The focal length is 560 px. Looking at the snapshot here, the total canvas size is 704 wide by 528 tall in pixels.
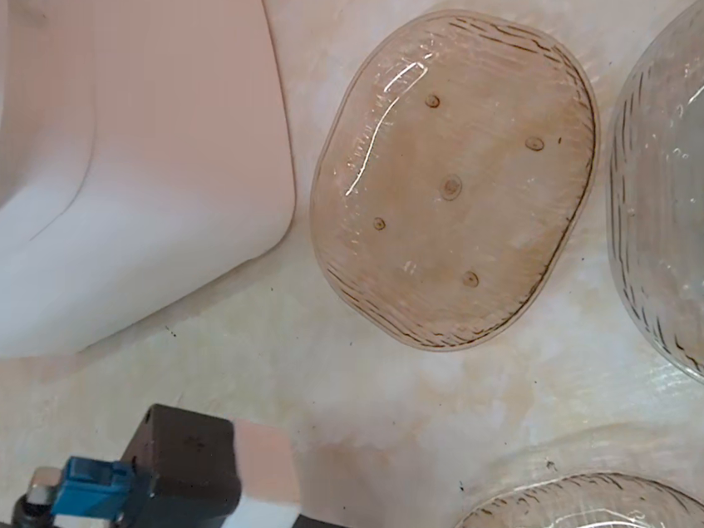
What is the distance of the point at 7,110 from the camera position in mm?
201

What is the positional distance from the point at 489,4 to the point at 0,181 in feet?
0.745

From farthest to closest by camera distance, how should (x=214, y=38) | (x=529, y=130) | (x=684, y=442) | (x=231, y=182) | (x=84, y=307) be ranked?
1. (x=84, y=307)
2. (x=214, y=38)
3. (x=231, y=182)
4. (x=529, y=130)
5. (x=684, y=442)

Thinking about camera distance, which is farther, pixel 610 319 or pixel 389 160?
pixel 389 160

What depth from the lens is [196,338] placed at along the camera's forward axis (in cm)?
38.8

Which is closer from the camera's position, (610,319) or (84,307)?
(610,319)

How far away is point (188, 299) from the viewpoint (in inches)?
15.71

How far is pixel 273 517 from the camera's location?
0.157m

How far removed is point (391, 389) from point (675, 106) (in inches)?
6.96

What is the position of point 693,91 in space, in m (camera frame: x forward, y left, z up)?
(0.217, -0.137, 0.064)

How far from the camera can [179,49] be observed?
0.958 ft

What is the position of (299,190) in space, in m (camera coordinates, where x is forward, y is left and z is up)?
(0.347, 0.031, 0.041)

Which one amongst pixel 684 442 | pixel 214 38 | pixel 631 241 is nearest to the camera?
pixel 684 442

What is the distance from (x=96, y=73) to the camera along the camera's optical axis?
0.238 m

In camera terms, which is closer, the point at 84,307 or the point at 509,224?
the point at 509,224

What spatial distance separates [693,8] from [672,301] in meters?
0.111

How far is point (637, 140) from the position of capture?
0.748 feet

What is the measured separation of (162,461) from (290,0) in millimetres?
304

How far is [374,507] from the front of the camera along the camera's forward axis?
28.5cm

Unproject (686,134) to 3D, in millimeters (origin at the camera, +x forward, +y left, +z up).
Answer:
(217, -135, 48)

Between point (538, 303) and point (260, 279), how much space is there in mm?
179

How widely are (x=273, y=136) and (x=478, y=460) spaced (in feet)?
0.682

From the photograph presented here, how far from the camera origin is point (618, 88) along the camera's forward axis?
0.236 metres
